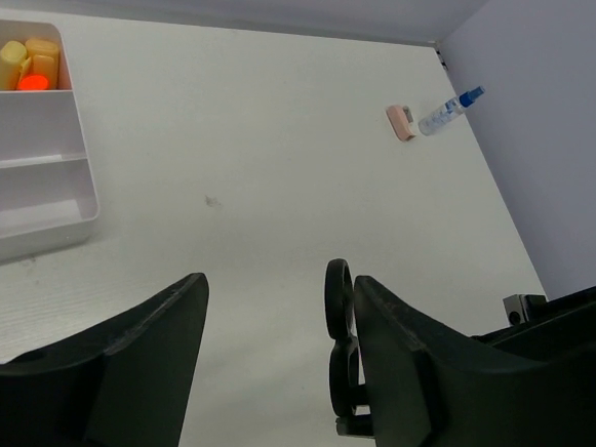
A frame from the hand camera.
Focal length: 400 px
Please report the distance between the lens and the spot at [479, 350]. Measure in cm. Leave out the unit. Answer: 7.8
Which would the camera see as farther away: the spot at [247, 285] or the spot at [494, 31]? Answer: spot at [494, 31]
I'm checking: the spot at [579, 232] further than 30 cm from the camera? Answer: yes
